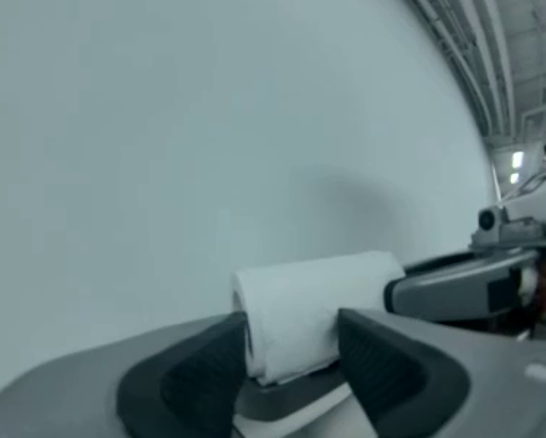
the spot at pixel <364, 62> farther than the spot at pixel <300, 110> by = 4.1 inches
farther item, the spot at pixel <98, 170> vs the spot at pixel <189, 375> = the spot at pixel <98, 170>
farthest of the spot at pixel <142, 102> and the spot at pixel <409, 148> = the spot at pixel <409, 148>
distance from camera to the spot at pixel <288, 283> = 4.7 inches
